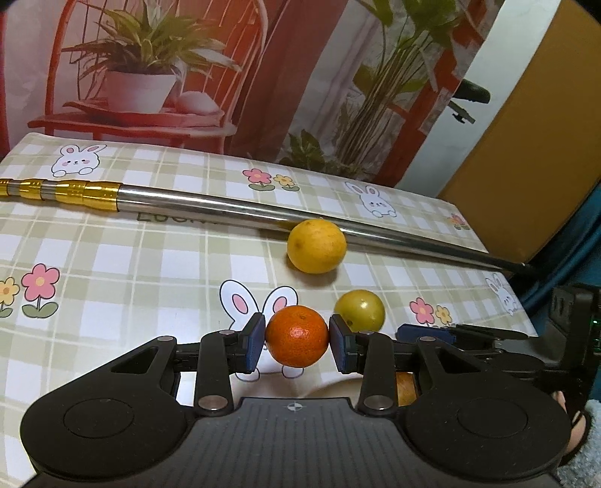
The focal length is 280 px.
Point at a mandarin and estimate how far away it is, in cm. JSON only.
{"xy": [297, 336], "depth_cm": 12.9}
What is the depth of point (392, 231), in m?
0.344
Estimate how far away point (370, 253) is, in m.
0.343
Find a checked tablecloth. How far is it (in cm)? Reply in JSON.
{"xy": [112, 262], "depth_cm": 20.6}
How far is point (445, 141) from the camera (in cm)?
94.0
